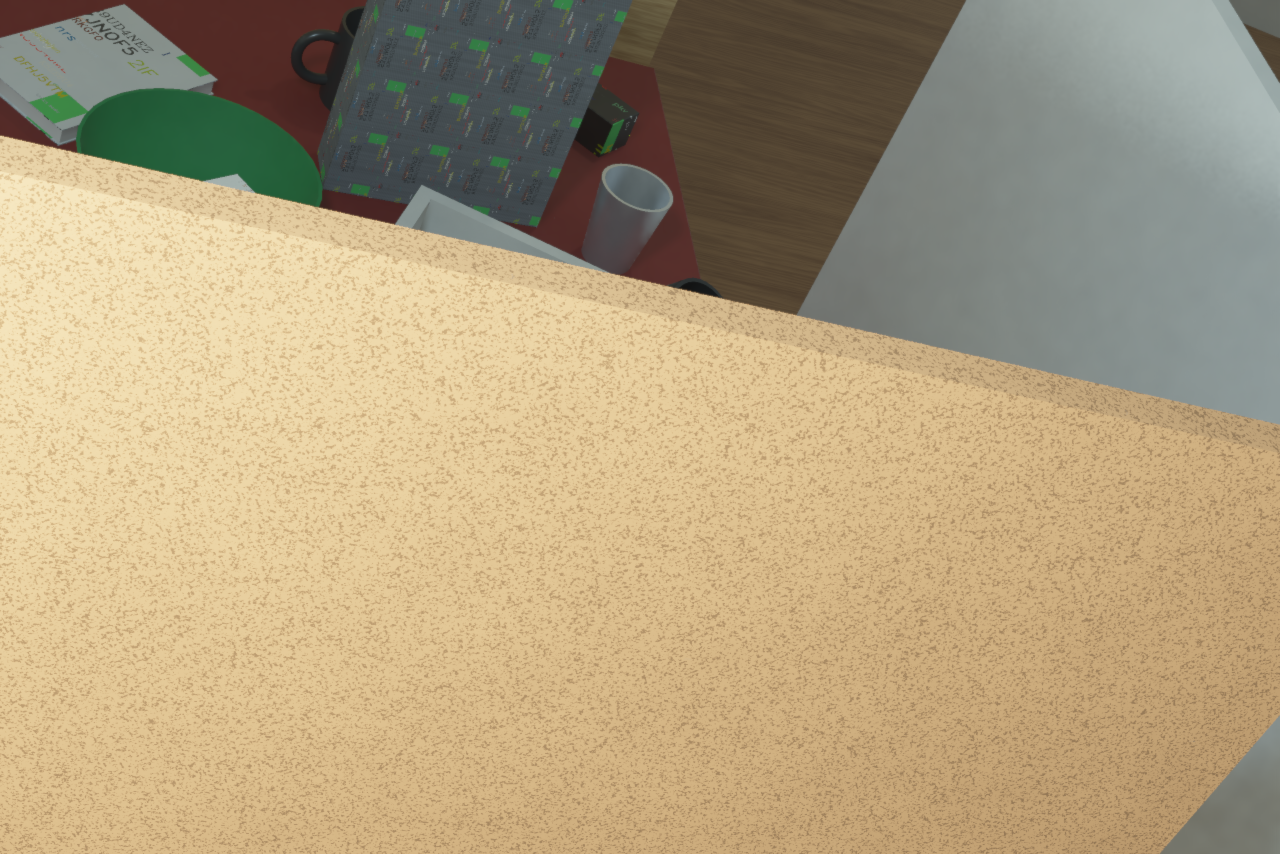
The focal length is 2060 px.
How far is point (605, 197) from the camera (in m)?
1.75
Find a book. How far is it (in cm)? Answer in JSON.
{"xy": [89, 68], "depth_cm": 171.0}
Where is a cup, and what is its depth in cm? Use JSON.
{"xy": [624, 216], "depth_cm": 174.7}
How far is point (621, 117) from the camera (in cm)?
191.7
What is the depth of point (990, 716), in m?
0.97
